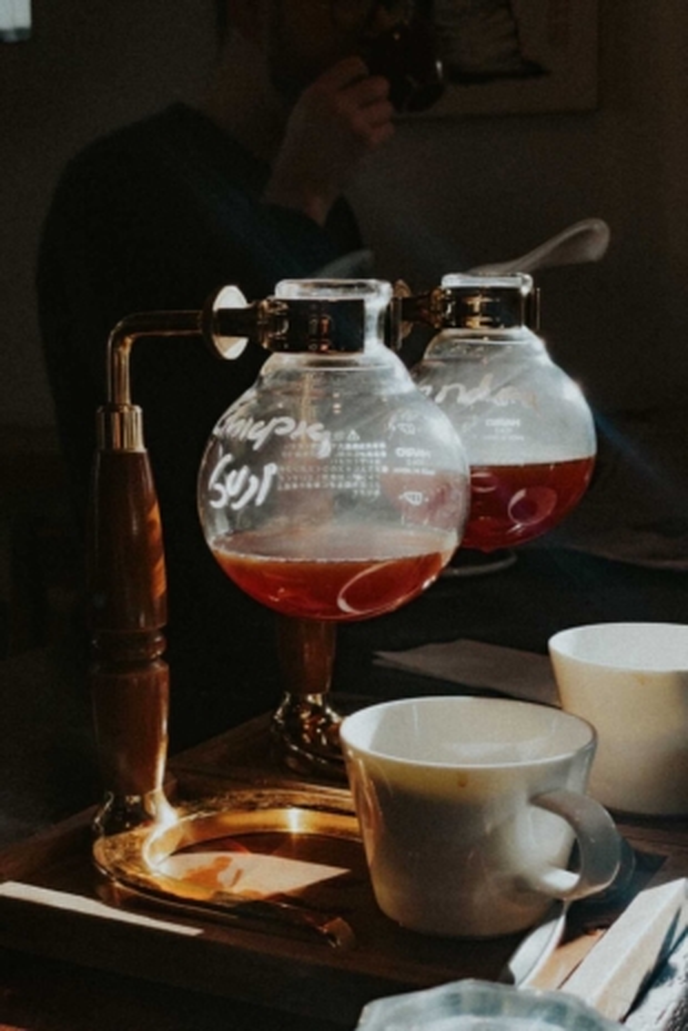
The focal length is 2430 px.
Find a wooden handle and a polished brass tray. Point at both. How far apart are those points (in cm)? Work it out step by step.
Wooden handle: pixel (127, 637), depth ≈ 88.8 cm
Polished brass tray: pixel (236, 861), depth ≈ 89.0 cm
Gap across the image ≈ 9.1 cm
Depth gap = 89.0 − 88.8 = 0.2 cm
Total distance = √(gap across the image² + depth gap²) = √(9.1² + 0.2²) = 9.1 cm
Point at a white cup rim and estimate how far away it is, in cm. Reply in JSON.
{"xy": [467, 761], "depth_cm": 87.3}
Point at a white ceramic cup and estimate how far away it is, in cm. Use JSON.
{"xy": [476, 812], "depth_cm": 79.7}
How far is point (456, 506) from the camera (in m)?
0.850
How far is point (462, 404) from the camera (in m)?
0.944
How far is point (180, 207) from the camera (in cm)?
141.2
